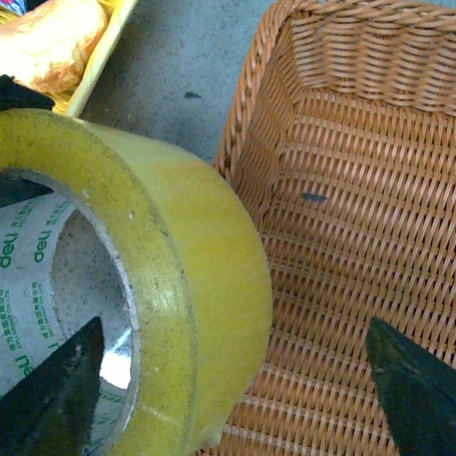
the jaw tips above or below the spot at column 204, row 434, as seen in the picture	above
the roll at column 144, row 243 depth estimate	0.086m
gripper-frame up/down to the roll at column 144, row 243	up 0.026m
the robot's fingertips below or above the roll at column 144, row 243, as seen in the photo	below
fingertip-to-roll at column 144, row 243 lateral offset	left 0.019m
